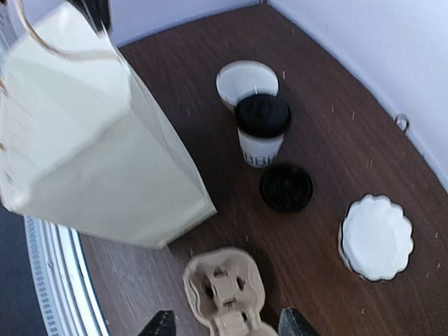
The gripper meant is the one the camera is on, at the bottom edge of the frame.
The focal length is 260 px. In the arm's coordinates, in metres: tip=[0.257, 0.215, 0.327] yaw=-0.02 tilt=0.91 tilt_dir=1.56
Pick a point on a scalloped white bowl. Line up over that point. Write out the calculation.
Scalloped white bowl: pixel (376, 242)
Going straight down, the gripper lands at: (231, 316)
Error right in the picture ≈ 0.247 m
Error up in the picture ≈ 0.095 m
Picture right, in the arm's axes = (cos(yaw), sin(yaw)) = (cos(-0.02), sin(-0.02)) = (1.000, -0.020)
Picture up, in the arm's axes = (-sin(yaw), cos(yaw)) = (0.020, 1.000)
Move = error right × picture right + error up × picture up = 0.247 × (1.000, -0.020) + 0.095 × (0.020, 1.000) = (0.249, 0.090) m
Goal = tip + move = (0.257, 0.215) + (0.249, 0.090) = (0.506, 0.305) m
Length of the move = √(0.249² + 0.090²) = 0.265 m
Already lined up (within 0.02 m)? 0.265 ≥ 0.02, so no
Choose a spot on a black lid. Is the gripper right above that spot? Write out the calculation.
Black lid: pixel (263, 115)
Going straight down, the gripper lands at: (231, 316)
Error right in the picture ≈ 0.052 m
Error up in the picture ≈ 0.261 m
Picture right, in the arm's axes = (cos(yaw), sin(yaw)) = (cos(-0.02), sin(-0.02)) = (1.000, -0.020)
Picture up, in the arm's axes = (-sin(yaw), cos(yaw)) = (0.020, 1.000)
Move = error right × picture right + error up × picture up = 0.052 × (1.000, -0.020) + 0.261 × (0.020, 1.000) = (0.057, 0.260) m
Goal = tip + move = (0.257, 0.215) + (0.057, 0.260) = (0.314, 0.475) m
Length of the move = √(0.057² + 0.260²) = 0.266 m
Lined up (within 0.02 m)? 0.266 ≥ 0.02, so no
